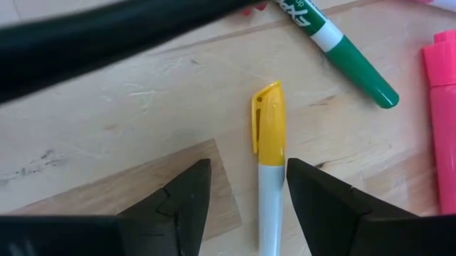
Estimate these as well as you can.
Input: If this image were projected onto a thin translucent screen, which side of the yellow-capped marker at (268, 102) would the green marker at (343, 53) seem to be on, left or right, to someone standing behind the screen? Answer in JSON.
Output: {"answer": "left"}
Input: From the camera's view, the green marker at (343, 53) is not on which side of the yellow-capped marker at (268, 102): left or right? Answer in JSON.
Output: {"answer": "left"}
